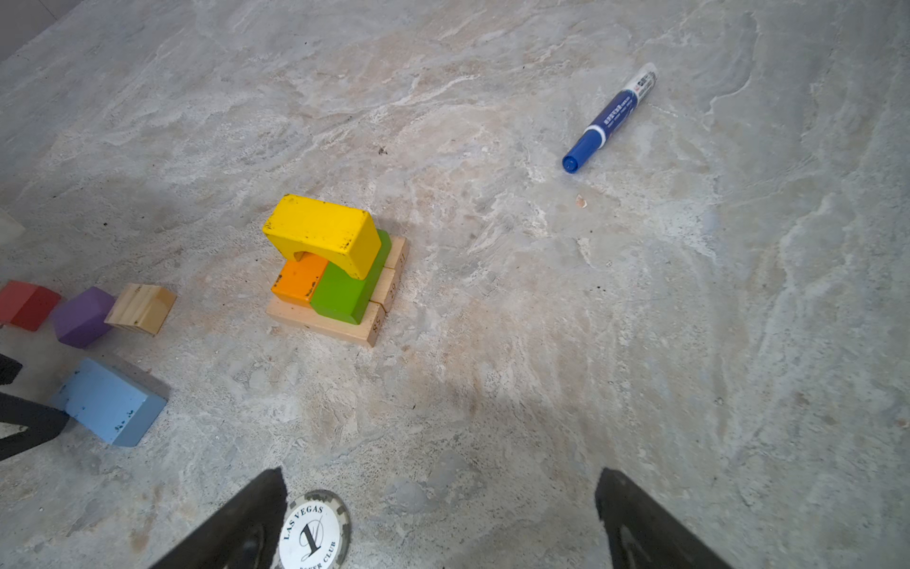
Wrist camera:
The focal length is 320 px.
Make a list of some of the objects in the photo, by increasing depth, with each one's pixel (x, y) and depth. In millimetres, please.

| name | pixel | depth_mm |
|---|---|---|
| white poker chip | [315, 533] | 165 |
| yellow arch block | [348, 238] | 176 |
| green block | [339, 296] | 194 |
| natural wooden block | [365, 334] | 200 |
| orange block | [297, 281] | 203 |
| natural wooden block | [385, 291] | 211 |
| natural wooden block | [396, 258] | 221 |
| purple block | [77, 322] | 222 |
| natural wooden block | [144, 308] | 222 |
| blue marker | [622, 105] | 260 |

